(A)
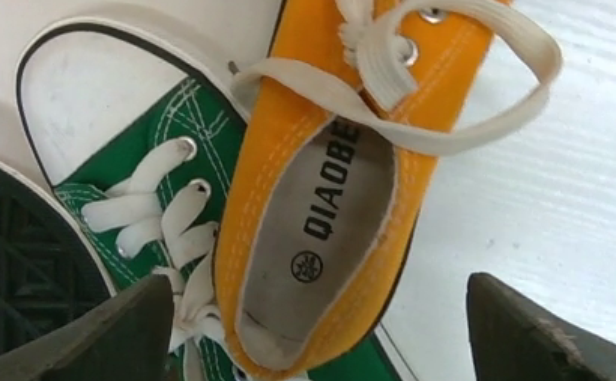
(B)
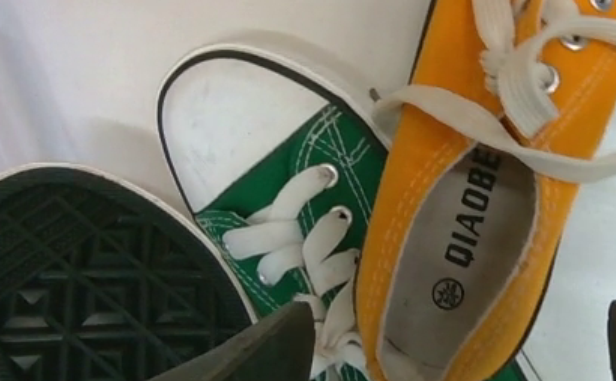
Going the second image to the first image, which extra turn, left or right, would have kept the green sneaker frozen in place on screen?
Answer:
Left.
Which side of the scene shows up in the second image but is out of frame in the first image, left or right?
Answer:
Left.
